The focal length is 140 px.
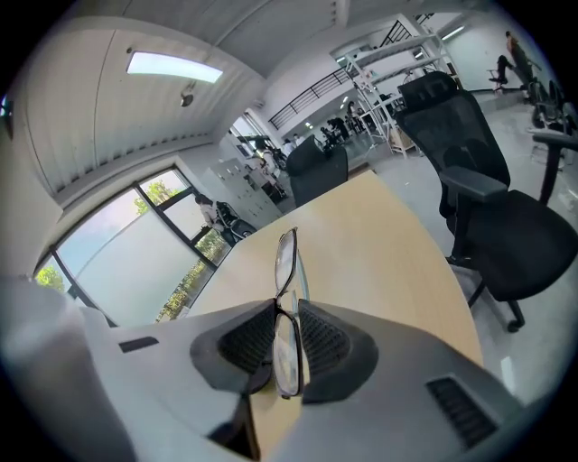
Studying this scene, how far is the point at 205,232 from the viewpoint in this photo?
2.412m

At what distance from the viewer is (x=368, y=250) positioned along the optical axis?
25.6 cm

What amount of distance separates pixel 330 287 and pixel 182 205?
114.41 inches

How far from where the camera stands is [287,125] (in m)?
4.362

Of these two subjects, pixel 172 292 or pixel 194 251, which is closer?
pixel 172 292

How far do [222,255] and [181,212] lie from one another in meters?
1.146

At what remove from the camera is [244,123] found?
435.1 cm

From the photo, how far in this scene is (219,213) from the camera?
2116 millimetres

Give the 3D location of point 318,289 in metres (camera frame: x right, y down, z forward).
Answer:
(0.065, 0.114, 0.270)

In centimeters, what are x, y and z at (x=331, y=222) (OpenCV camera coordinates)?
(14.1, -3.7, 41.8)

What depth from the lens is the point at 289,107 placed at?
3.887m

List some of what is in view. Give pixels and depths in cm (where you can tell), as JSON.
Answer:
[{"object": "table", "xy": [379, 244], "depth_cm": 24.8}, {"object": "folded glasses", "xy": [286, 271]}]

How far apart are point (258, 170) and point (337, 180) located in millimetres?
2738

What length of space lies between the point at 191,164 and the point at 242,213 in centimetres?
149.9

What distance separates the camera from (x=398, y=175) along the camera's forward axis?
5.408 feet

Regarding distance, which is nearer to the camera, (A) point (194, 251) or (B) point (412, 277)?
(B) point (412, 277)

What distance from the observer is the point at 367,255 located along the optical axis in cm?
25.0

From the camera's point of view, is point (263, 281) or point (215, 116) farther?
point (215, 116)
